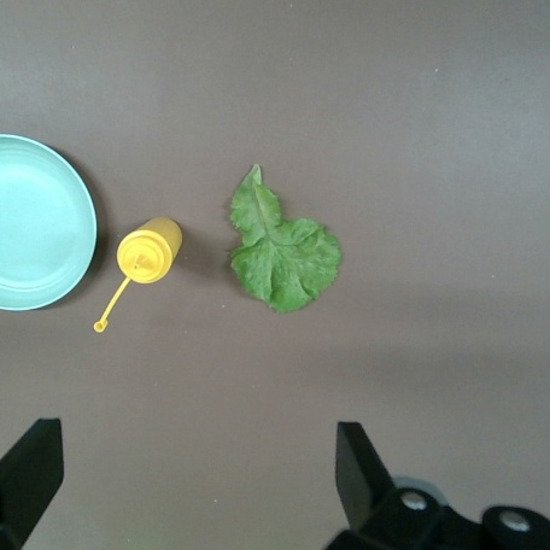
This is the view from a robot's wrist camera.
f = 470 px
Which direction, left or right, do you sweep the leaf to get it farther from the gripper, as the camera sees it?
right

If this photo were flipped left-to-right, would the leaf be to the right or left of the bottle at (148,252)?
left

